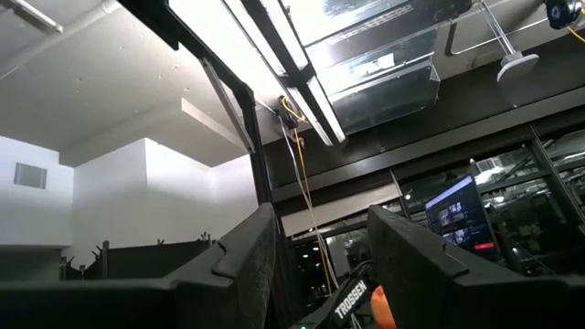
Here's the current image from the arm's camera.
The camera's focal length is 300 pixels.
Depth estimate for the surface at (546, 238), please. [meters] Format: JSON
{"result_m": 3.185}
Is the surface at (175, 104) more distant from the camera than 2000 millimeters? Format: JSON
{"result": true}
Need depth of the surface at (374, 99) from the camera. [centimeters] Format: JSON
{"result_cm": 309.8}
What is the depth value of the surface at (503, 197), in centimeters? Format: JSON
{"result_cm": 339.8}
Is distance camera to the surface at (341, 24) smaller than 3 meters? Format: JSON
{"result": true}
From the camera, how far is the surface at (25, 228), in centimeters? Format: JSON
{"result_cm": 286.6}
